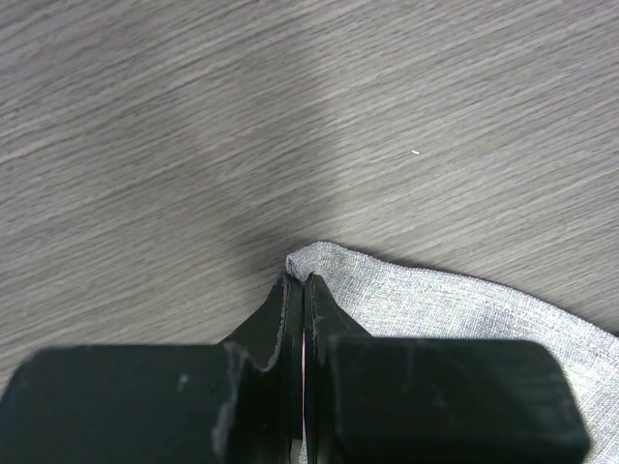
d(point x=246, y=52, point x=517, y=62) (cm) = 9.5
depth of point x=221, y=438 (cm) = 2.9
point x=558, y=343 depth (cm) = 16.8
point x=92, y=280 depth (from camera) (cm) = 14.5
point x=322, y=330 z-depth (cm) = 8.6
